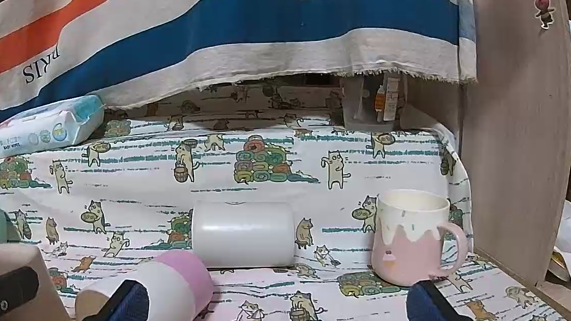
Is it wrong to say that the white cup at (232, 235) sits right of the pink drip-glaze mug from the camera's point of view?
yes

If you faced the camera, which of your ears, left or right, would be nearer to the pink drip-glaze mug?
left

